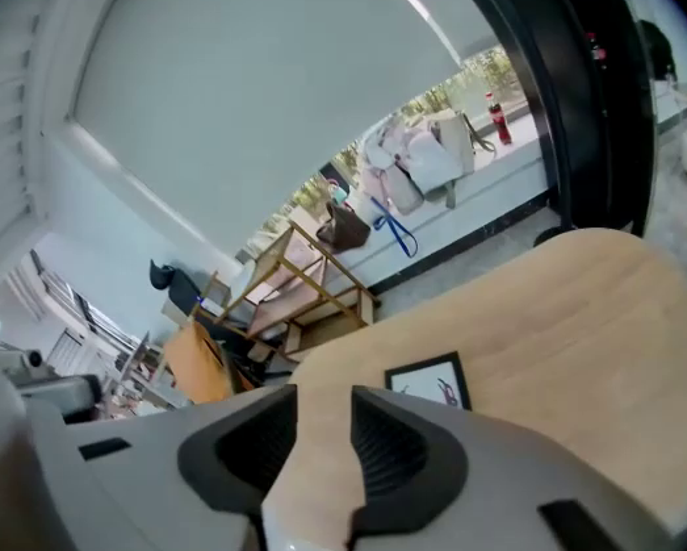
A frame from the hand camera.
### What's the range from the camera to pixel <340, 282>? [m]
About 1.163 metres.

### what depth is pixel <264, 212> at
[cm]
The depth is 110.4 centimetres.

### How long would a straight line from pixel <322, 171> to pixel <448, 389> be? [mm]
approx 1051 millimetres

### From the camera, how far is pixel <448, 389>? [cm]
Pixel <448, 389> sits about 27.7 centimetres away.

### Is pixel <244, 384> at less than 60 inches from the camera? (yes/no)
yes

